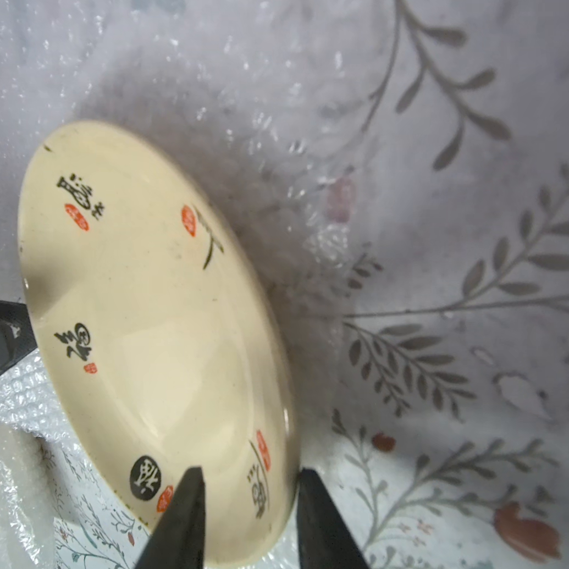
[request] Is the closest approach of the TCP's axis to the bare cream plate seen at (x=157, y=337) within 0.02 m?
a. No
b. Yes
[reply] a. No
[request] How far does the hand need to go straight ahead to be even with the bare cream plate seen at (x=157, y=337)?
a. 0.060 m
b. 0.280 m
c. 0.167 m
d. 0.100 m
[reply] a. 0.060 m
